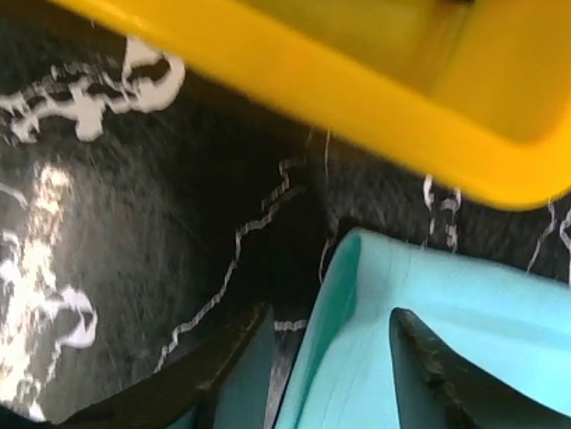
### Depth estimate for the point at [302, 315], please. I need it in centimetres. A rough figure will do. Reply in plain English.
The camera sees the point at [302, 315] at a depth of 16 centimetres.

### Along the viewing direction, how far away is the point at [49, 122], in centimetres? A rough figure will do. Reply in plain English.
The depth of the point at [49, 122] is 15 centimetres.

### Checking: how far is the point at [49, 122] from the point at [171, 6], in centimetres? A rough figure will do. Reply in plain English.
The real-world distance between the point at [49, 122] and the point at [171, 6] is approximately 7 centimetres.

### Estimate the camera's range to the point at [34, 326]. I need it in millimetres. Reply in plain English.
The z-distance from the camera to the point at [34, 326] is 153 millimetres.

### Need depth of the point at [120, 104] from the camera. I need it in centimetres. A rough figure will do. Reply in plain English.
The point at [120, 104] is at a depth of 15 centimetres.

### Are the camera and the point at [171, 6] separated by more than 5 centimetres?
yes

